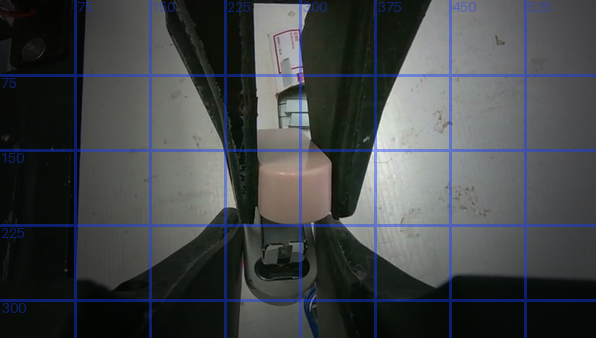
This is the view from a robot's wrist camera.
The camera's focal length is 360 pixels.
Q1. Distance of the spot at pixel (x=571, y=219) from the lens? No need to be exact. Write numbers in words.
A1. Twenty-seven centimetres

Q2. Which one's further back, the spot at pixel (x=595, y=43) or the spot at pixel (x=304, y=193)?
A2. The spot at pixel (x=595, y=43)

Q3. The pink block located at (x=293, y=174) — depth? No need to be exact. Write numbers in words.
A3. Nine centimetres

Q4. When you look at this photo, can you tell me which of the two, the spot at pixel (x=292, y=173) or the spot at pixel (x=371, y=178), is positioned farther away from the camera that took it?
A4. The spot at pixel (x=371, y=178)

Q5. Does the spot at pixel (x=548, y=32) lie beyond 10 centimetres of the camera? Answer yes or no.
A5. Yes

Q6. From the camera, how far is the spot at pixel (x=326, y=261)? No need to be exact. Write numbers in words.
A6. Twelve centimetres

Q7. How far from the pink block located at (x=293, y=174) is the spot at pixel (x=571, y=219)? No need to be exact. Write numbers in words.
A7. Twenty-eight centimetres

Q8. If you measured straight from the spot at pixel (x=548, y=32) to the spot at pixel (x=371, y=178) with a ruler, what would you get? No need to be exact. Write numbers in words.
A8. Twenty-one centimetres

